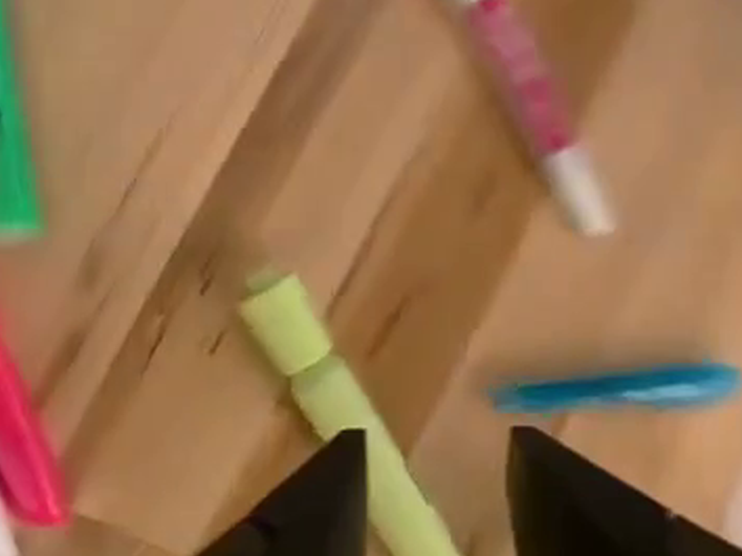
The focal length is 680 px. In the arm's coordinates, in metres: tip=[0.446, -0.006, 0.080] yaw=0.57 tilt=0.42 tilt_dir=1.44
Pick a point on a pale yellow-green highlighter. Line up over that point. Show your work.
Pale yellow-green highlighter: pixel (279, 317)
Spot straight below the gripper: (335, 394)
Error right in the picture ≈ -0.015 m
Error up in the picture ≈ 0.021 m
Picture right, in the arm's axes = (cos(yaw), sin(yaw)) = (cos(0.57), sin(0.57)) = (0.842, 0.540)
Picture up, in the arm's axes = (-sin(yaw), cos(yaw)) = (-0.540, 0.842)
Move = error right × picture right + error up × picture up = -0.015 × (0.842, 0.540) + 0.021 × (-0.540, 0.842) = (-0.024, 0.010) m
New position = tip + move = (0.446, -0.006) + (-0.024, 0.010) = (0.422, 0.004) m
Distance to move = √((-0.024)² + 0.010²) = 0.026 m
Lined up to begin with (within 0.02 m)? 0.026 ≥ 0.02, so no
